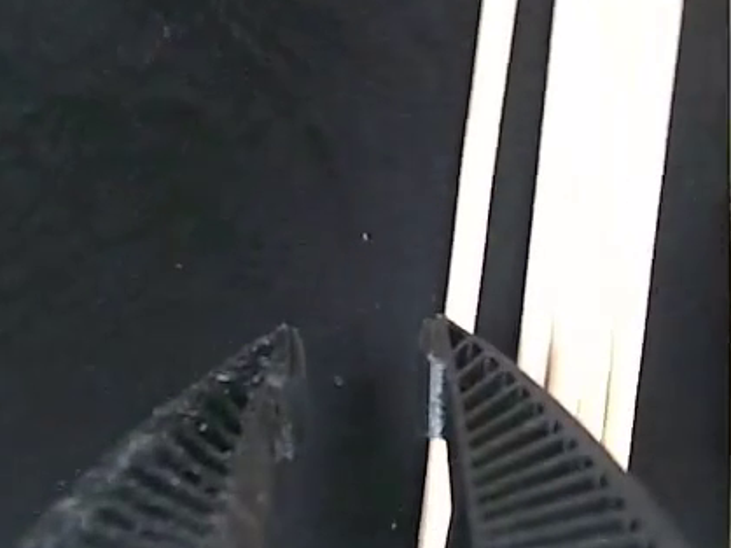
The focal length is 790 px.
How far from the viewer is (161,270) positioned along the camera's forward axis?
14.2 cm

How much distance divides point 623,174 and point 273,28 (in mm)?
69

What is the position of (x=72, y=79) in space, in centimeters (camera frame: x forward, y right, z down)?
(13.3, -4.9, -3.3)

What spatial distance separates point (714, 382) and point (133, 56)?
12.5cm

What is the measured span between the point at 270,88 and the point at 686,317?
0.297 feet

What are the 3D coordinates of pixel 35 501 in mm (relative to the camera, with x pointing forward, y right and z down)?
(149, -61, 42)

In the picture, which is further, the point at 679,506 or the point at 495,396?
the point at 679,506

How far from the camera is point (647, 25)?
0.141 metres

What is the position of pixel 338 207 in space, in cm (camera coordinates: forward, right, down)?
(14.2, -0.5, -1.2)

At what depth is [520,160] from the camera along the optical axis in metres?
0.145

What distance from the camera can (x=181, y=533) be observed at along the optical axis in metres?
0.090

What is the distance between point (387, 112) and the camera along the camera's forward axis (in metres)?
0.140

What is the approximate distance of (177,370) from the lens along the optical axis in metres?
0.146

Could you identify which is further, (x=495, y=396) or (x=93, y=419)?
(x=93, y=419)

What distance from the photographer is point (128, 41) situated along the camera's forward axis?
13.3 cm

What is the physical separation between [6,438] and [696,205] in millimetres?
135

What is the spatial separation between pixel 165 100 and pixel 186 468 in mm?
66

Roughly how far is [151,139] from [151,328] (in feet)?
0.111

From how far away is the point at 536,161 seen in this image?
145mm

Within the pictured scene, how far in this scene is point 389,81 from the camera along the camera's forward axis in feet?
0.456

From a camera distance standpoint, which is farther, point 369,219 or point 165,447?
point 369,219
